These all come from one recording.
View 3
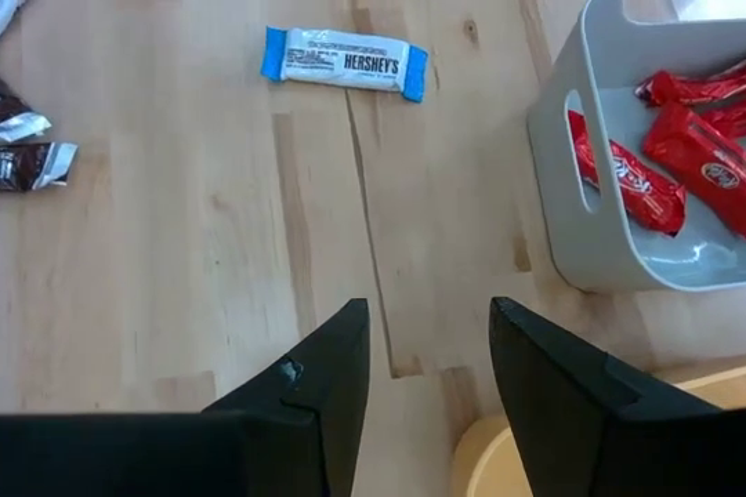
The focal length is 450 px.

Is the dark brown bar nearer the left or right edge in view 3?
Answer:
left
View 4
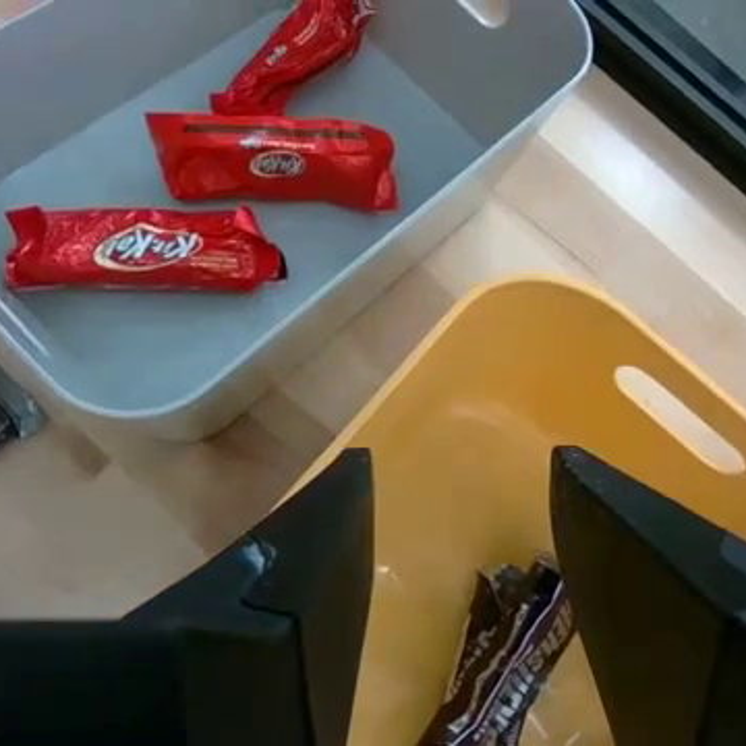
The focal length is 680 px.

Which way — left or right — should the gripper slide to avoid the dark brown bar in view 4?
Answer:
left
